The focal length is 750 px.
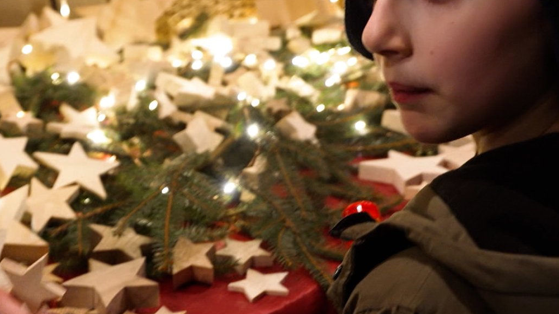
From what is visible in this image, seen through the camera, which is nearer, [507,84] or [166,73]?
[507,84]

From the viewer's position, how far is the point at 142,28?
203 centimetres

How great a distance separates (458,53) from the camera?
67 cm

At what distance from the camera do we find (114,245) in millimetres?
1043

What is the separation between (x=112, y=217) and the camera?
113cm

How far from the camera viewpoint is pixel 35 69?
167 cm

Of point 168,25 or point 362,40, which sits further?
point 168,25

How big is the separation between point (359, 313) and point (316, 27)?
163 cm

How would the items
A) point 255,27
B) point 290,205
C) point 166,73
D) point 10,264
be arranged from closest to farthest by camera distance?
point 10,264 → point 290,205 → point 166,73 → point 255,27

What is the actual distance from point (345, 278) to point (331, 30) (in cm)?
142

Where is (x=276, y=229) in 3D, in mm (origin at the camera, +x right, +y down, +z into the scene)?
(-5, 110, 1139)

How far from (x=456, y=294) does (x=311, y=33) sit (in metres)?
1.63

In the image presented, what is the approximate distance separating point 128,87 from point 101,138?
24 centimetres

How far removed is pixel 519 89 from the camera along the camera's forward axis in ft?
2.31

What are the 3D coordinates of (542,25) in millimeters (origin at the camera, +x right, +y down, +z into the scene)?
(223, -112, 691)

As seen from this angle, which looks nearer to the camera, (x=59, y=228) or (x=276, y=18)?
(x=59, y=228)

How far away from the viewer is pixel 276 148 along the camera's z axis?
1.33 metres

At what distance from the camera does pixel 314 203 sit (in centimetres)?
123

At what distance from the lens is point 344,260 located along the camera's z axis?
0.71m

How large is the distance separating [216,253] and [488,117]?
0.49 meters

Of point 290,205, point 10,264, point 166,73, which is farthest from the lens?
point 166,73

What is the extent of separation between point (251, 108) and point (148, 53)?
522 mm

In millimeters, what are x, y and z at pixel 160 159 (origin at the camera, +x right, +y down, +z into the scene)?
(-208, 4, 1299)
